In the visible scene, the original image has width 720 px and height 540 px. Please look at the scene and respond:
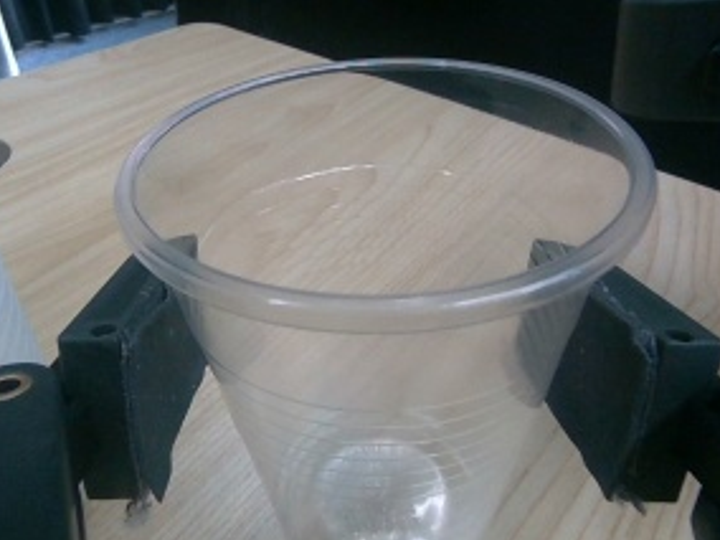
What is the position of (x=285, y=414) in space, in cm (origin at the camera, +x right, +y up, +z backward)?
(-1.1, -2.0, -7.6)

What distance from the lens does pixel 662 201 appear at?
0.300 meters

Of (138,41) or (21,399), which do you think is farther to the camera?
(138,41)

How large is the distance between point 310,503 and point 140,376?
3.8 centimetres

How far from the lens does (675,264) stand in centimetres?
25.8

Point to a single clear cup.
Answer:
[384, 338]

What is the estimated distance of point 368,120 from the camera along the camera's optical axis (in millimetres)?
122

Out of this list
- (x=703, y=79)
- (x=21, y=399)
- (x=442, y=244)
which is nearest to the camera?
(x=21, y=399)

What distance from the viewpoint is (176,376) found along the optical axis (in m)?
0.084

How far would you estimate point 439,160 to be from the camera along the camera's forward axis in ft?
0.407

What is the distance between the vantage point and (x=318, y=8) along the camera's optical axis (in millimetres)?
1247

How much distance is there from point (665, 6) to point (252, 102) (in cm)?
8.1

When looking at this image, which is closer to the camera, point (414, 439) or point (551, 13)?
point (414, 439)

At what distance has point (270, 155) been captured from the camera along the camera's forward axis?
0.379 ft

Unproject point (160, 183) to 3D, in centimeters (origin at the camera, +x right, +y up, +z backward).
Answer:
(-3.3, 1.4, -8.7)

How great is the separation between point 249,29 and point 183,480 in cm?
131.5

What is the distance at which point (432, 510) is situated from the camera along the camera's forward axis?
0.299ft

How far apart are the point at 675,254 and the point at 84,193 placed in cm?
28.0
